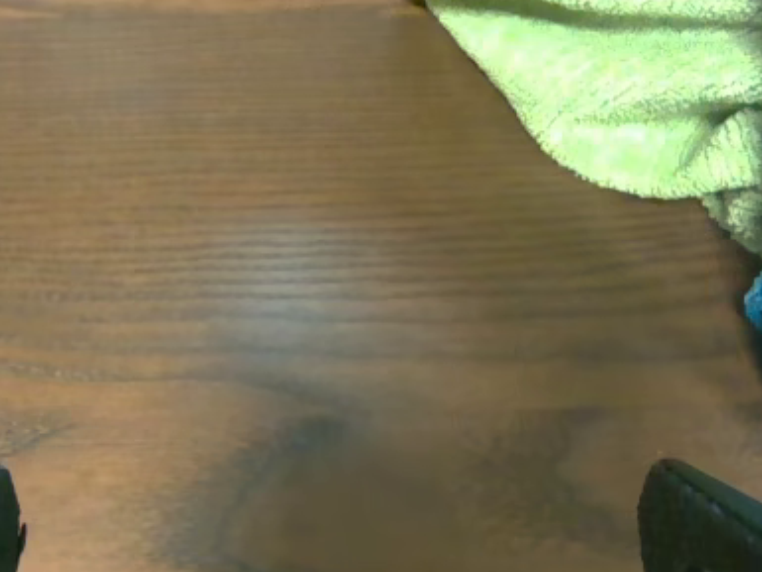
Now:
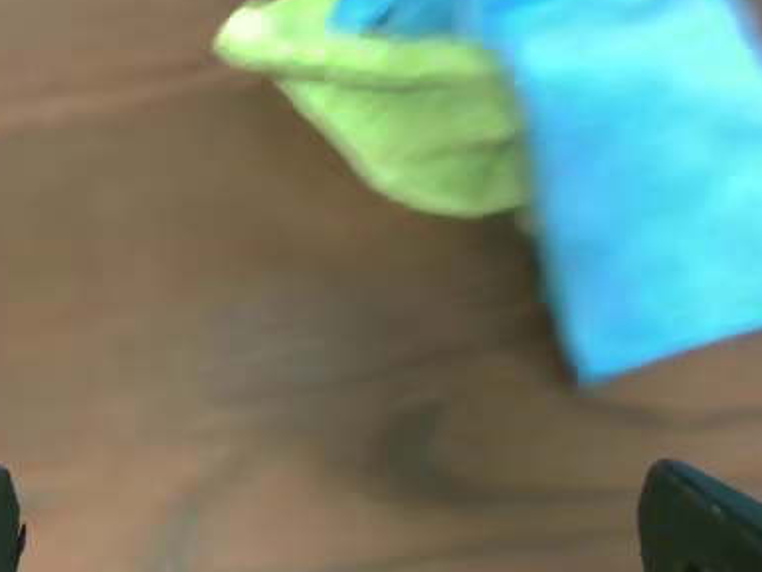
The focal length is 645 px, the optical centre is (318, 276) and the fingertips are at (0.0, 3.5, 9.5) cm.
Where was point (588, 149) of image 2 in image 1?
out of view
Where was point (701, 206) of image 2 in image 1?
out of view
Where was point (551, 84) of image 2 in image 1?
out of view
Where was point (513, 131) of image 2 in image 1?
[757, 87]
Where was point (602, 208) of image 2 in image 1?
out of view
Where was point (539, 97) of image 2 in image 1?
out of view
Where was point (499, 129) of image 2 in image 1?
[737, 86]
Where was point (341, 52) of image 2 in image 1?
out of view
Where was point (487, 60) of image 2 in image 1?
out of view
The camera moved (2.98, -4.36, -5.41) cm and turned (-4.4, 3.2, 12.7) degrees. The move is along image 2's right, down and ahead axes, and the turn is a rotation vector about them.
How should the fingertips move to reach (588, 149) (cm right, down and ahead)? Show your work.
In image 1: out of view, so can't triangulate
Estimated depth ≈ 23.5 cm
Right of the camera = (x - centre x) * depth / focal length = (588 - 318) * 23.5 / 645 = 9.8 cm
Down from the camera = (y - centre y) * depth / focal length = (149 - 276) * 23.5 / 645 = -4.6 cm
Offset = (right, down, depth) - fingertips = (9.8, -4.6, 23.5) - (0.0, 3.5, 9.5) = (9.8, -8.1, 14.0) cm
Between the fingers? no
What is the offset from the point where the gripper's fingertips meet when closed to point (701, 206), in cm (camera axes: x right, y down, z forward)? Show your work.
In image 1: out of view, so can't triangulate
Estimated depth ≈ 24.9 cm
Right of the camera = (x - centre x) * depth / focal length = (701 - 318) * 24.9 / 645 = 14.8 cm
Down from the camera = (y - centre y) * depth / focal length = (206 - 276) * 24.9 / 645 = -2.7 cm
Offset = (right, down, depth) - fingertips = (14.8, -2.7, 24.9) - (0.0, 3.5, 9.5) = (14.8, -6.2, 15.4) cm
Between the fingers? no
